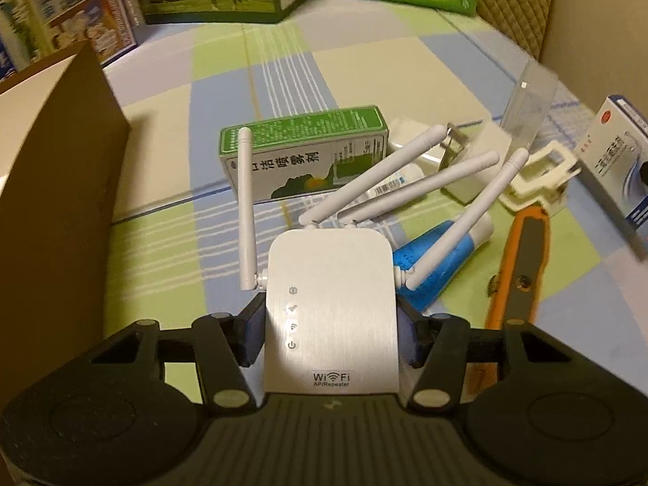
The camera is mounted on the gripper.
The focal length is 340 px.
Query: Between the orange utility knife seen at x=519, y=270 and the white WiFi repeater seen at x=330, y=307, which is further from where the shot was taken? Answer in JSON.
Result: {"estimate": "orange utility knife"}
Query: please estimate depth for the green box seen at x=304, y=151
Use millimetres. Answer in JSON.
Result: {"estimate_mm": 225}
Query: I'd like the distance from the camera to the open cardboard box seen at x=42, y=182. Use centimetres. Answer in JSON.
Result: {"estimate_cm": 15.5}
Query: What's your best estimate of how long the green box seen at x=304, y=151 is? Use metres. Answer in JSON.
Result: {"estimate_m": 0.113}
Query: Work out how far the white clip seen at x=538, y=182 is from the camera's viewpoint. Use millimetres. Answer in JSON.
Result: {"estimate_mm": 228}
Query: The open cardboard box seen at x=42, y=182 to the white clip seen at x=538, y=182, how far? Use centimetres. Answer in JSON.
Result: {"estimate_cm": 34.5}
